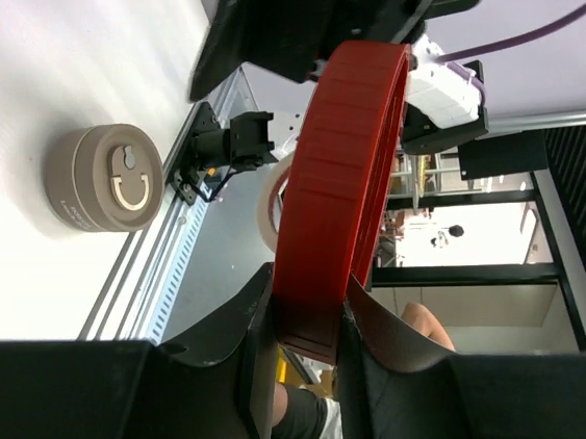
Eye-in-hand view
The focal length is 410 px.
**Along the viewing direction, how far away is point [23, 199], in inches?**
15.2 inches from the camera.

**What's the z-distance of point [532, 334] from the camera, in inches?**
The camera is 163.5 inches from point [532, 334].

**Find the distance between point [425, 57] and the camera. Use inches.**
The camera is 15.8 inches from point [425, 57].

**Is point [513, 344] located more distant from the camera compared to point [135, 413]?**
yes

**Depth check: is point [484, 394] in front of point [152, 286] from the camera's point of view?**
yes

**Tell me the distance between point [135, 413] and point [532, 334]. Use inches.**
Best guess: 195.4 inches.

